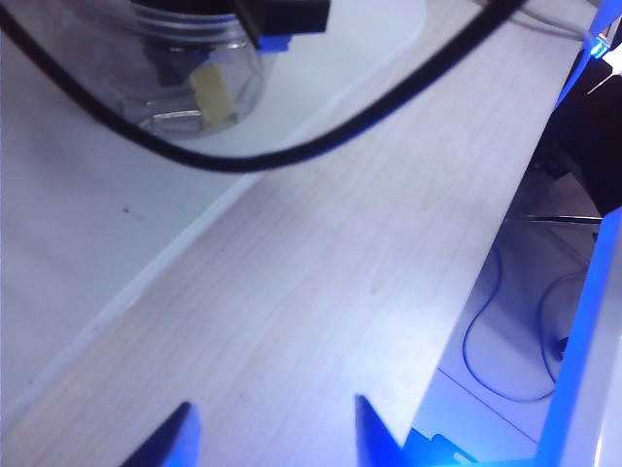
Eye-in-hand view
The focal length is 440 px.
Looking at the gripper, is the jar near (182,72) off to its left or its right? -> Left.
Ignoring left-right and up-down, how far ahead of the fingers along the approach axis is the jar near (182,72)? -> 5.3 inches.
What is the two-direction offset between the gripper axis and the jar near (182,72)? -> Left: 2.0 inches / up: 1.9 inches.
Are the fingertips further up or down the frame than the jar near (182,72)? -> Down.
